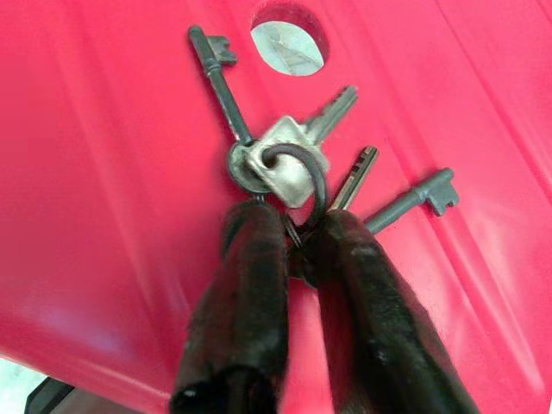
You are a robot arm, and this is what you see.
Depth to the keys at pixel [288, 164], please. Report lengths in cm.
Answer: 11.2
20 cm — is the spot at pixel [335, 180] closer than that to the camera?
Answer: yes
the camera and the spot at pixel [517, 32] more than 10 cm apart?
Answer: yes
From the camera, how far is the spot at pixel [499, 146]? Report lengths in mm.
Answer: 136
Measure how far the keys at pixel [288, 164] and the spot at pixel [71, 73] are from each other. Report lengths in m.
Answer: 0.075
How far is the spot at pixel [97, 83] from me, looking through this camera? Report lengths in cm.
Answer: 11.1
